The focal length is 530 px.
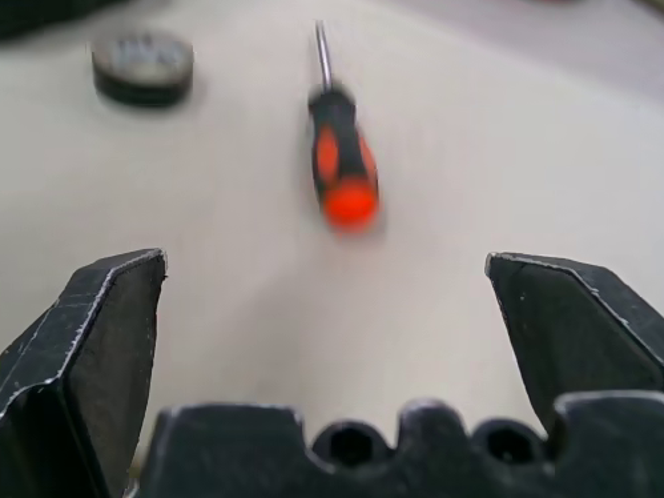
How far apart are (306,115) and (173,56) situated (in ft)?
0.25

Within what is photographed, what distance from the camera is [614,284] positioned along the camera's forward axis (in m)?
0.07

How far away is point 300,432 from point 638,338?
0.04 meters

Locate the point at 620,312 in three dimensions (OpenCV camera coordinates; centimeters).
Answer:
(3.7, 0.8, 7.0)

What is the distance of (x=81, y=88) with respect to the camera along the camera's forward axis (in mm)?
248

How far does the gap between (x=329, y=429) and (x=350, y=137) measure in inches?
7.68

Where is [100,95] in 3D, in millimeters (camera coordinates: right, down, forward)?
(-113, -75, 247)

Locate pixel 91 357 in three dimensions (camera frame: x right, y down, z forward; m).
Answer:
(-0.030, 0.013, 0.062)

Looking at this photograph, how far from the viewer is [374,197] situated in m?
0.23

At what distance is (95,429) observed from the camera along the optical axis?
2.41 inches

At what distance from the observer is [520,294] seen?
9.3 cm

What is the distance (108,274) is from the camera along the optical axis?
73 mm

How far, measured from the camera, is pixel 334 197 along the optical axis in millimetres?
222

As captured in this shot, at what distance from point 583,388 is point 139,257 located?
2.75 inches

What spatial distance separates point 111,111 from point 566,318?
8.90 inches

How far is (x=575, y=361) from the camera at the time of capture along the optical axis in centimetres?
7.8

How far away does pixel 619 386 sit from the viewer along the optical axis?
0.07m

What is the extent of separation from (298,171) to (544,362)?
0.18 meters
